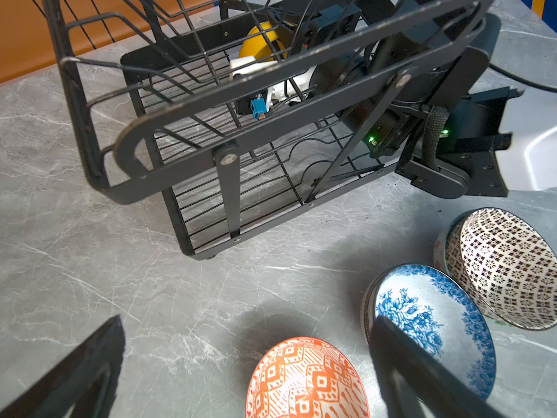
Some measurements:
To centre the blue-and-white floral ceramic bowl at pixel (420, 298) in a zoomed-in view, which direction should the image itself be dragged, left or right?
left
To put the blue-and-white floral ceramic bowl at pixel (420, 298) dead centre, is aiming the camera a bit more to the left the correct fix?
no
